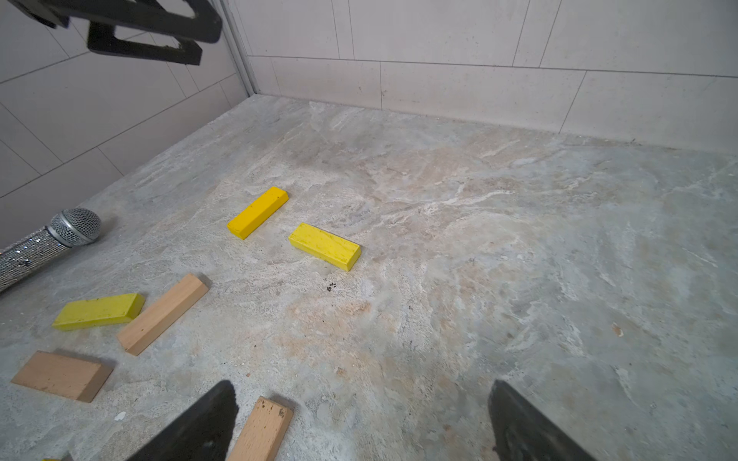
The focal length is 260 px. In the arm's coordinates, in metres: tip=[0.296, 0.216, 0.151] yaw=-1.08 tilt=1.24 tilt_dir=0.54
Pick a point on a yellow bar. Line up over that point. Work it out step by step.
Yellow bar: at (113, 309)
Going straight down, the gripper lands at: (384, 454)
Gap right in the picture: about -0.300 m
Gap up in the picture: about 0.123 m
Picture right, in the arm's axes = (cos(yaw), sin(yaw)) = (cos(-1.08), sin(-1.08)) = (0.471, -0.882)
Picture up, in the arm's axes = (-sin(yaw), cos(yaw)) = (0.882, 0.471)
Move = gap right * picture right + gap up * picture up = -0.300 * (0.471, -0.882) + 0.123 * (0.882, 0.471) = (-0.033, 0.323) m
Goal = tip + move = (0.296, 0.216) + (-0.033, 0.323) = (0.263, 0.539) m
Distance to move = sqrt((-0.033)^2 + 0.323^2) = 0.325 m
Lined up before the move (within 0.02 m)? 0.325 >= 0.02, so no
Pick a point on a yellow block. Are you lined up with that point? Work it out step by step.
Yellow block: at (313, 241)
Going straight down, the gripper lands at: (384, 454)
Gap right in the picture: about -0.074 m
Gap up in the picture: about 0.191 m
Picture right, in the arm's axes = (cos(yaw), sin(yaw)) = (cos(-1.08), sin(-1.08)) = (0.471, -0.882)
Picture up, in the arm's axes = (-sin(yaw), cos(yaw)) = (0.882, 0.471)
Move = gap right * picture right + gap up * picture up = -0.074 * (0.471, -0.882) + 0.191 * (0.882, 0.471) = (0.134, 0.155) m
Goal = tip + move = (0.296, 0.216) + (0.134, 0.155) = (0.430, 0.371) m
Distance to move = sqrt(0.134^2 + 0.155^2) = 0.205 m
Lined up (within 0.02 m)? 0.205 >= 0.02, so no
